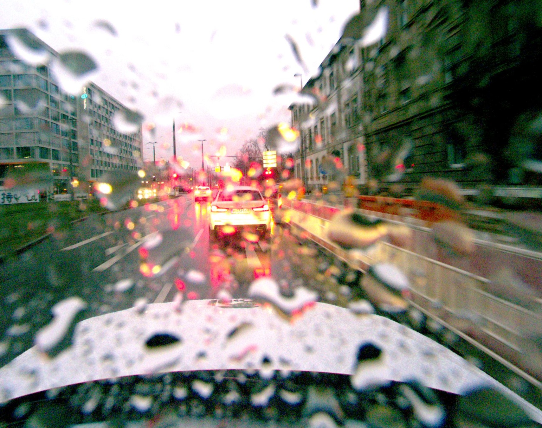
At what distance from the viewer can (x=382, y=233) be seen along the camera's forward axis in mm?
4433

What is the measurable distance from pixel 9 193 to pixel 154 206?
3757 centimetres

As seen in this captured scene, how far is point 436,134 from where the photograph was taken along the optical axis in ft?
48.3

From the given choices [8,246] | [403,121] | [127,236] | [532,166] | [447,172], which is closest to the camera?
[8,246]

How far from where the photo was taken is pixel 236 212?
8073mm

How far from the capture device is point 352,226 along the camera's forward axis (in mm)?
5271

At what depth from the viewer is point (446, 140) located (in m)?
14.3

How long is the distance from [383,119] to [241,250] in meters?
15.2

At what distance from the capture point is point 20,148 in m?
57.7

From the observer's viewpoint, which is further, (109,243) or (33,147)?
(33,147)

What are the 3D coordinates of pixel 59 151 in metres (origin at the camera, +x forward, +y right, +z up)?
(66.40, -50.85, 14.64)

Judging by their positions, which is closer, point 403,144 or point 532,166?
point 532,166

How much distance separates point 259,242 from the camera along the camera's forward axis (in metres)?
8.16

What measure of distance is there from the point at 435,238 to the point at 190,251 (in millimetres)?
5822

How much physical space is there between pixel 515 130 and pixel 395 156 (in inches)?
259

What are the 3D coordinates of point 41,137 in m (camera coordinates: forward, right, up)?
(59.02, -49.89, 15.99)

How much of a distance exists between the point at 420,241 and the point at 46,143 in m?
78.9

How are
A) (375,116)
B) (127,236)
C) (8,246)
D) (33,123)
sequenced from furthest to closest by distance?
(33,123)
(375,116)
(127,236)
(8,246)

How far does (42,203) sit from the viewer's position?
33.8 meters

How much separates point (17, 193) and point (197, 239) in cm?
5357

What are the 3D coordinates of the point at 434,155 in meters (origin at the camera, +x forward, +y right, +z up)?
(15.11, 7.31, 2.74)

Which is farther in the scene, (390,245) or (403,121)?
(403,121)

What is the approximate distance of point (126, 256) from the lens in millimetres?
6376
